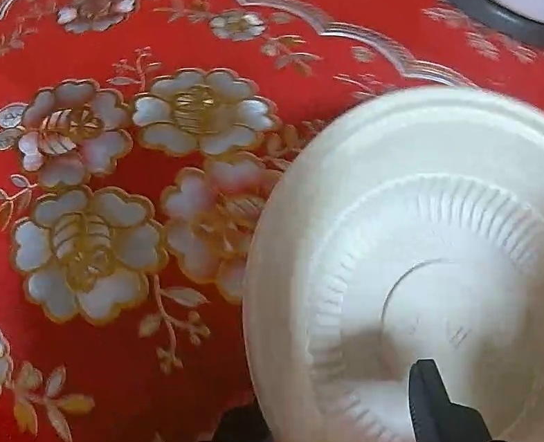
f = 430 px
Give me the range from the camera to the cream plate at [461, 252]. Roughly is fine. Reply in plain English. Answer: The camera sees the cream plate at [461, 252] at a depth of 0.14 m.
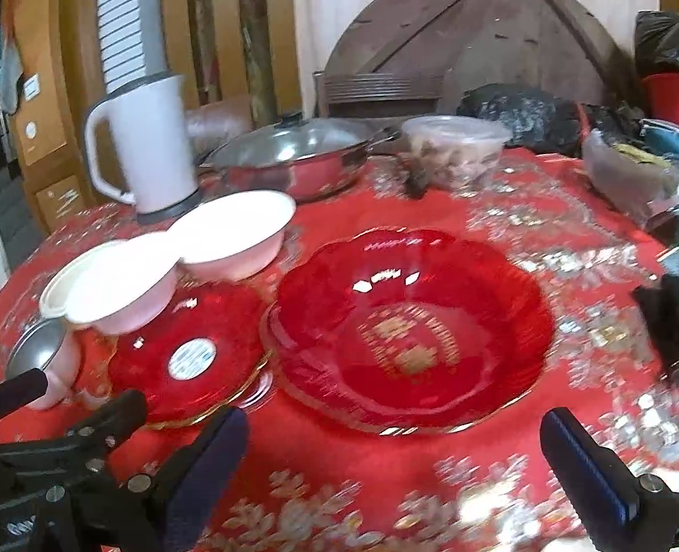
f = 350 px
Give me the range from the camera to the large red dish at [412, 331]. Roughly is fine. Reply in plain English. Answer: The camera sees the large red dish at [412, 331] at a depth of 0.28 m.
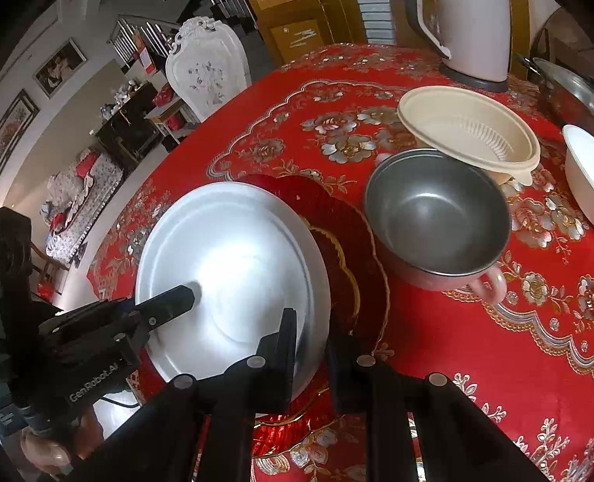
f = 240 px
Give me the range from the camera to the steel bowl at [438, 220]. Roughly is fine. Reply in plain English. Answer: The camera sees the steel bowl at [438, 220] at a depth of 0.16 m.
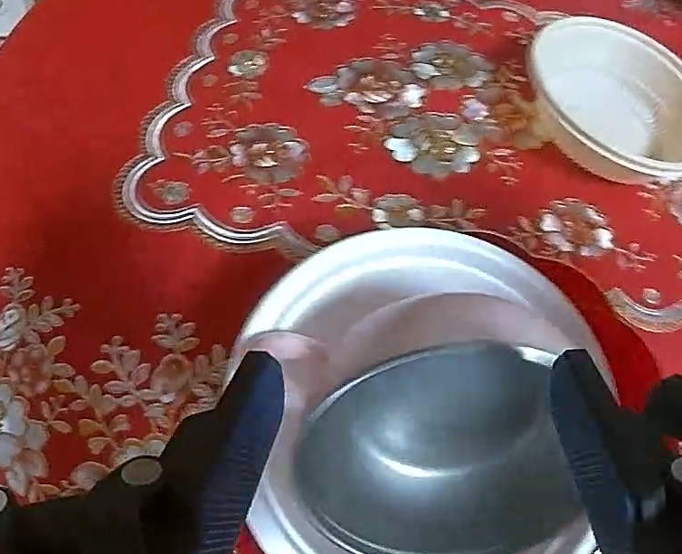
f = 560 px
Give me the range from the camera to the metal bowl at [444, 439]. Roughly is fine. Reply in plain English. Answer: The camera sees the metal bowl at [444, 439] at a depth of 0.15 m.
